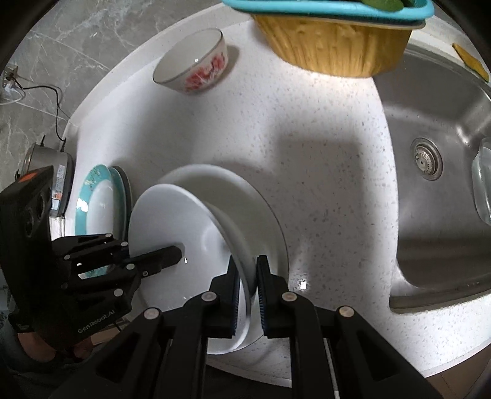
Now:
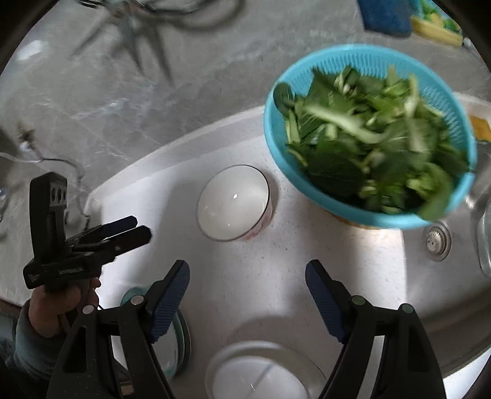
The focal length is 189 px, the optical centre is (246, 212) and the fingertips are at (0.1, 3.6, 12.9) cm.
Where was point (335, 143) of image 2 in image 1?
out of view
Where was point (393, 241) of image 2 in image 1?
[366, 89]
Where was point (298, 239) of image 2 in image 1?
[254, 85]
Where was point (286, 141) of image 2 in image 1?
out of view
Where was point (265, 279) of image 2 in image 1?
[215, 124]
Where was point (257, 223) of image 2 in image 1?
[205, 57]
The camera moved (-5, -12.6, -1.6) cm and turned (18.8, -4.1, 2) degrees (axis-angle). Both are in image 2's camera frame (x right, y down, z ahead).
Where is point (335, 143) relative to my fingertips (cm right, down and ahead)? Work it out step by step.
Same point in image 1: out of view, so can't triangulate
Depth by eye ~ 12.8 cm
Right of the camera ~ 6.9 cm
Down from the camera ~ -5.4 cm
From the fingertips = (right, down, depth) - fingertips = (6.9, -5.4, 12.8) - (0.1, 3.6, 12.9) = (6.8, -9.0, -0.1) cm
Between the fingers? no
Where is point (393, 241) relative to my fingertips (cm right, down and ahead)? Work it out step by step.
Same point in image 1: (366, 89)
Lens distortion: too large to triangulate
Depth by eye ~ 18.8 cm
Right of the camera ~ 19.1 cm
Down from the camera ~ 3.8 cm
From the fingertips = (right, down, depth) - fingertips = (19.1, 3.8, 18.8) - (0.1, 3.6, 12.9) = (19.0, 0.2, 5.9) cm
Between the fingers? no
